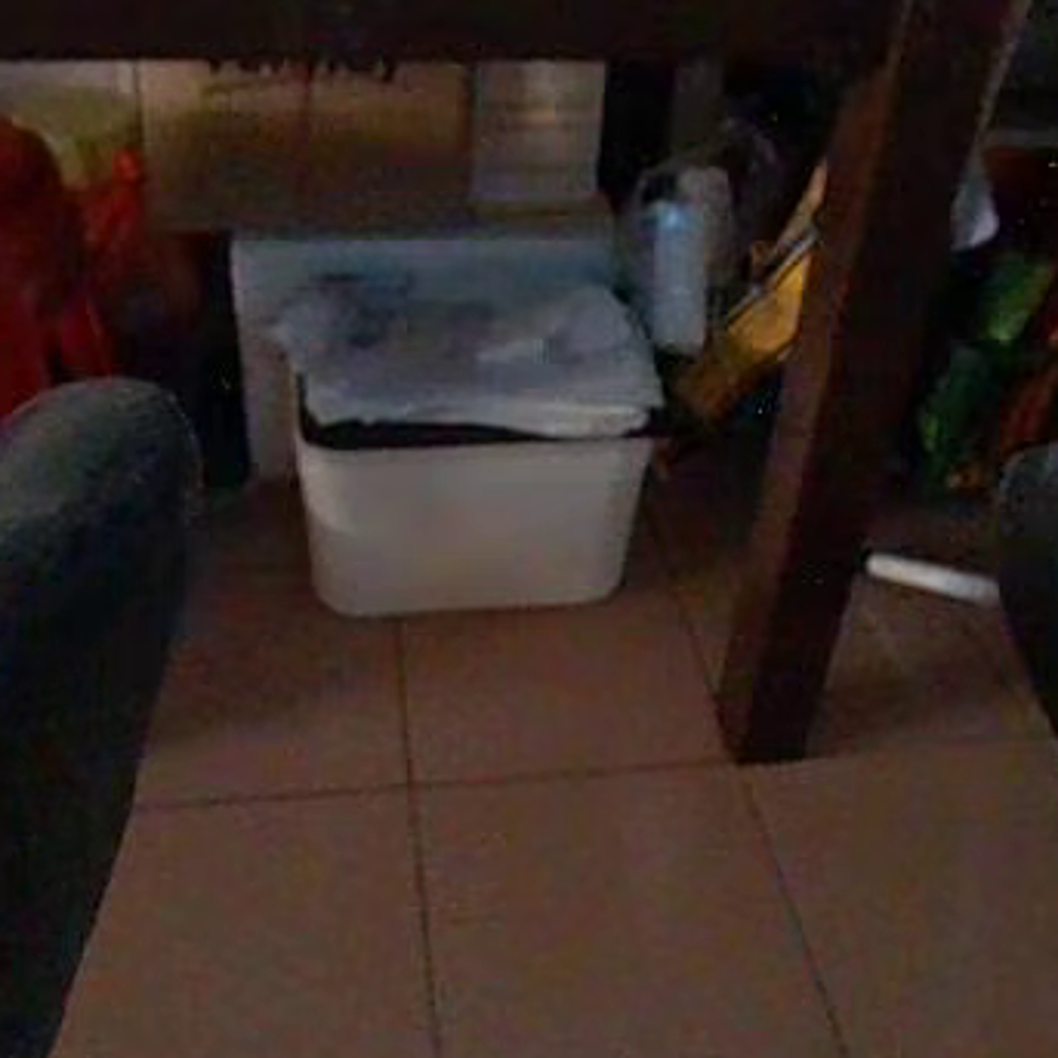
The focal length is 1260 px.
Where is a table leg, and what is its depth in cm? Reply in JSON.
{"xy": [914, 112], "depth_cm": 71.8}
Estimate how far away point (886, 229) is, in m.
0.764
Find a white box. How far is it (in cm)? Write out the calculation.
Position in the image: (427, 504)
Edge pixels: (308, 524), (632, 529)
Span in pixels = √((632 − 308)² + (529 − 524)²) = 324 px
Actual span ≈ 29.0 cm
Depth = focal length × actual span / span in pixels = 1260 × 29.0 / 324 = 112.8 cm
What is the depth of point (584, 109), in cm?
120.8
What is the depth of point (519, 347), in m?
1.090
